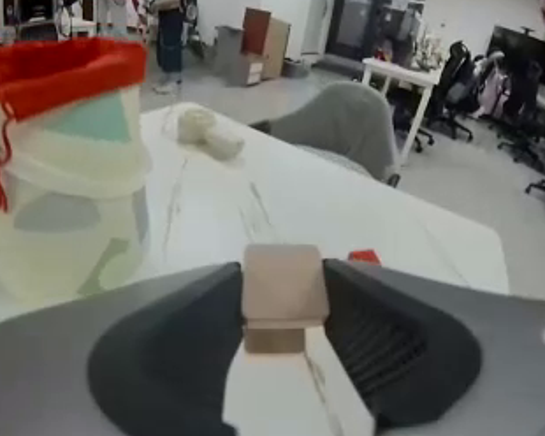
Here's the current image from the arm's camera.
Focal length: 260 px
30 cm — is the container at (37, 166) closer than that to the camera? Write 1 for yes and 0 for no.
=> 1
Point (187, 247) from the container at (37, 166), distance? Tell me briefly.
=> They're about 19.0 cm apart.
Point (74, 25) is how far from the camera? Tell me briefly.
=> 165.7 cm or so.
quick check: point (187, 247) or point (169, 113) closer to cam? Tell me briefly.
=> The nearer one is point (187, 247).
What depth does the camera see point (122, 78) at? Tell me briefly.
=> Around 15.0 cm.
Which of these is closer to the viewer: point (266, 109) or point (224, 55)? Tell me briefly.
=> Point (266, 109) is closer to the camera.
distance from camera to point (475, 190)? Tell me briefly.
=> It's roughly 202.0 cm from the lens.
